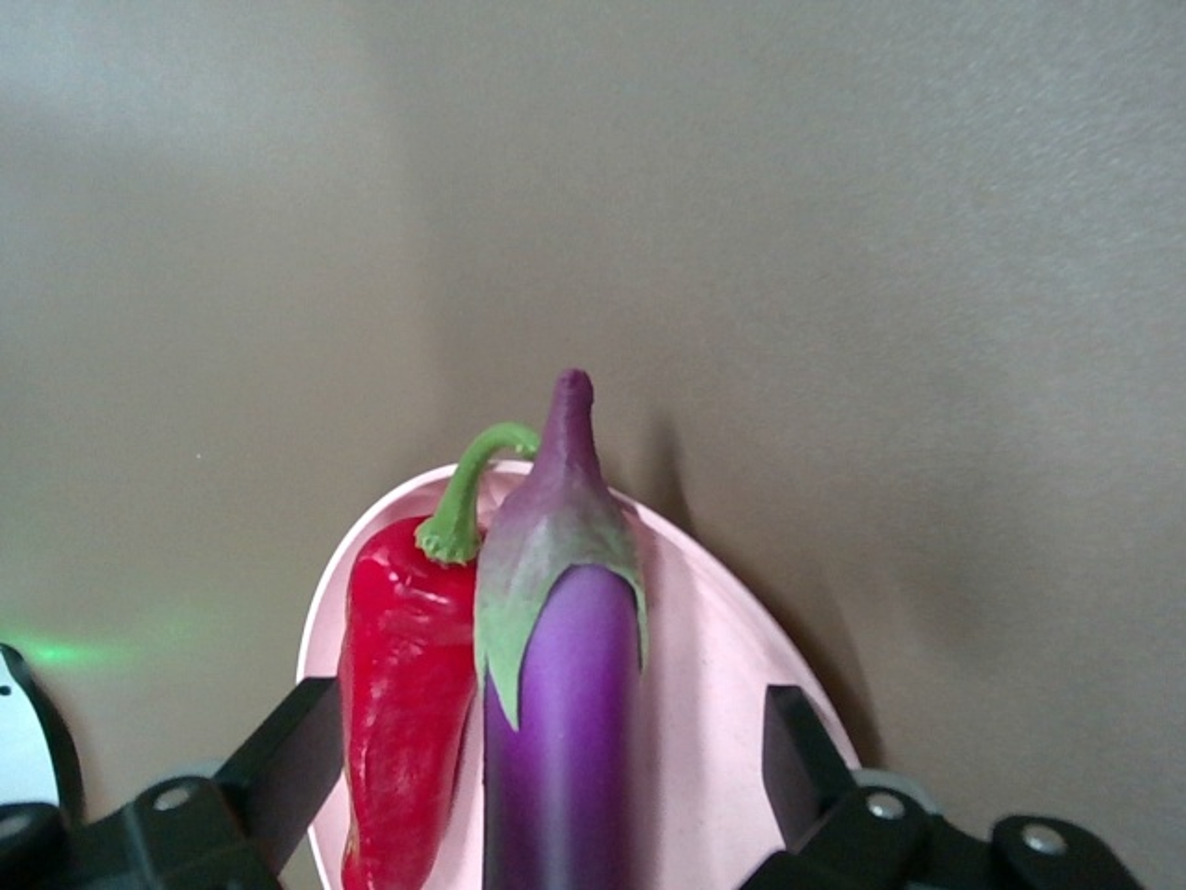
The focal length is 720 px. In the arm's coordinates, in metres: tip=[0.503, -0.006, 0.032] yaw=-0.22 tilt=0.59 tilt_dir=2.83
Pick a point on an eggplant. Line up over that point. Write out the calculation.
Eggplant: at (556, 724)
Spot straight below the gripper: (553, 724)
Gap right in the image ≈ 0.012 m
Gap up in the image ≈ 0.009 m
Image right, in the arm's axes = (cos(yaw), sin(yaw)) = (cos(-0.22), sin(-0.22)) = (0.976, -0.218)
Image up, in the arm's axes = (-sin(yaw), cos(yaw)) = (0.218, 0.976)
Move = gap right * image right + gap up * image up = 0.012 * (0.976, -0.218) + 0.009 * (0.218, 0.976) = (0.014, 0.006) m
New position = tip + move = (0.503, -0.006) + (0.014, 0.006) = (0.517, 0.000) m
Length of the move = sqrt(0.014^2 + 0.006^2) = 0.015 m
Lined up before moving (within 0.02 m)? 0.015 < 0.02, so yes
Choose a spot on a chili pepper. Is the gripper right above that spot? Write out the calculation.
Chili pepper: at (404, 688)
Spot straight below the gripper: (553, 724)
Gap right in the image ≈ -0.058 m
Gap up in the image ≈ -0.005 m (measured parallel to the ground, though from here the point appears above the landing spot)
Image right, in the arm's axes = (cos(yaw), sin(yaw)) = (cos(-0.22), sin(-0.22)) = (0.976, -0.218)
Image up, in the arm's axes = (-sin(yaw), cos(yaw)) = (0.218, 0.976)
Move = gap right * image right + gap up * image up = -0.058 * (0.976, -0.218) + (-0.005) * (0.218, 0.976) = (-0.058, 0.008) m
New position = tip + move = (0.503, -0.006) + (-0.058, 0.008) = (0.445, 0.002) m
Length of the move = sqrt((-0.058)^2 + 0.008^2) = 0.059 m
Lined up (within 0.02 m)? 0.059 >= 0.02, so no
